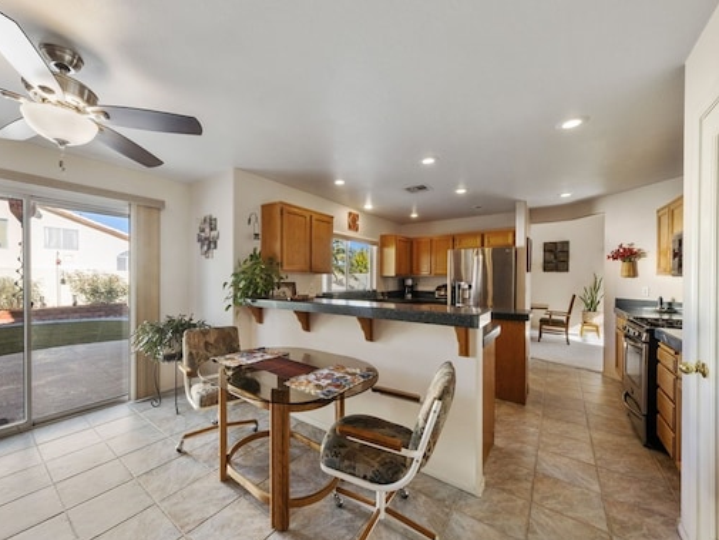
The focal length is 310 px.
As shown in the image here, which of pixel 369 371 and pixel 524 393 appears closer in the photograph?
pixel 369 371

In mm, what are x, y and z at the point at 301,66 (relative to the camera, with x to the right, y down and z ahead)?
(-333, -1097, 1682)

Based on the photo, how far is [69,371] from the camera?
9.37 feet

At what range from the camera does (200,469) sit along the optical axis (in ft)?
6.61

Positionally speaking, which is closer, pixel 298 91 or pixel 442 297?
pixel 298 91

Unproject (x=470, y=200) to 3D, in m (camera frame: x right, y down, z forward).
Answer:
(1.58, -1.00, 4.72)

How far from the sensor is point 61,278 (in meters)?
2.74

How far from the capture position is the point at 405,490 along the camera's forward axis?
75.3 inches

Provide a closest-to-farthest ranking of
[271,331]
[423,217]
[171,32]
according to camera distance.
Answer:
[171,32], [271,331], [423,217]

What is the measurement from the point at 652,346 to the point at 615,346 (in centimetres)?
201

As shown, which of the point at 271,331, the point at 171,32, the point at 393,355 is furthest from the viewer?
the point at 271,331

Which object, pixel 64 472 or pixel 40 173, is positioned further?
pixel 40 173

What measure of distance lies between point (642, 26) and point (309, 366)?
241 centimetres

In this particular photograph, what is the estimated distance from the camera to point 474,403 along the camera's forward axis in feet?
6.48

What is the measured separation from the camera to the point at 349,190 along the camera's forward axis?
161 inches

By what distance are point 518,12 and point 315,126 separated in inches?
54.9

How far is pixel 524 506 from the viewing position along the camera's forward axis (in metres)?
1.86

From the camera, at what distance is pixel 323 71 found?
174cm

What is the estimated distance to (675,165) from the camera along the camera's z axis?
349 centimetres

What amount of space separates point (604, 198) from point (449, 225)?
2.29 m

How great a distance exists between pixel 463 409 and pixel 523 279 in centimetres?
323

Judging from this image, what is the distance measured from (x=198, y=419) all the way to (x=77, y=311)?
1.68 m

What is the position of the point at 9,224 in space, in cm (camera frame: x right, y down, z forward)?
(-311, -40, 245)
